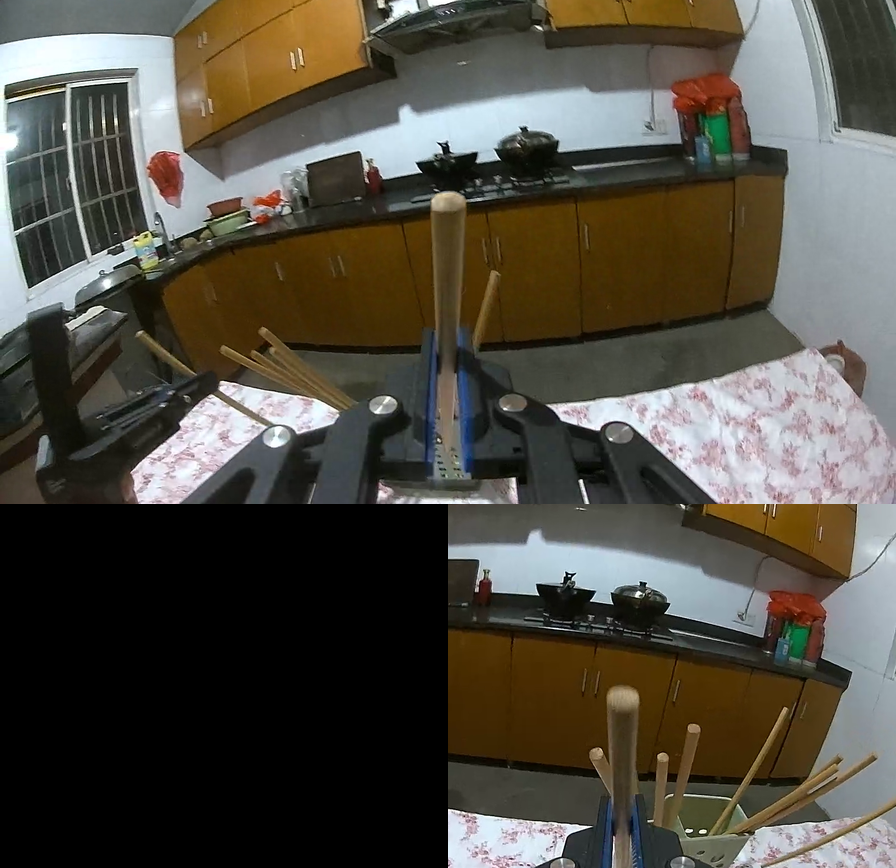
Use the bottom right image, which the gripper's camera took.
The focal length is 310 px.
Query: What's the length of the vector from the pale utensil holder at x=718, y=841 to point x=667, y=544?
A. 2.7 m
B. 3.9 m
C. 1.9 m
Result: C
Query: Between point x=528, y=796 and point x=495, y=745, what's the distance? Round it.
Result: 0.3 m
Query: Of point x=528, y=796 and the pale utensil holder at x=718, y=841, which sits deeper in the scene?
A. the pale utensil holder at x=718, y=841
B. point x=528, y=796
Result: B
